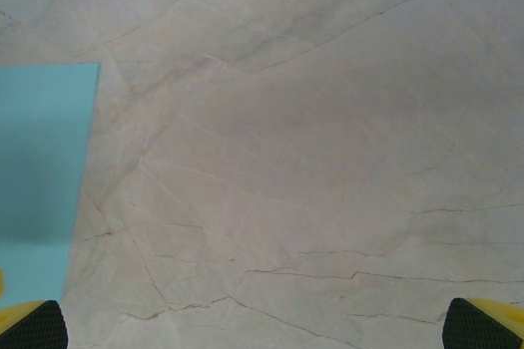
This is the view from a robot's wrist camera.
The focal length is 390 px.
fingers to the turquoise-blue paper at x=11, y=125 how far around 0.258 meters
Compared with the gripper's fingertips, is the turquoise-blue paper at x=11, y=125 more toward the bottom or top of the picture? top
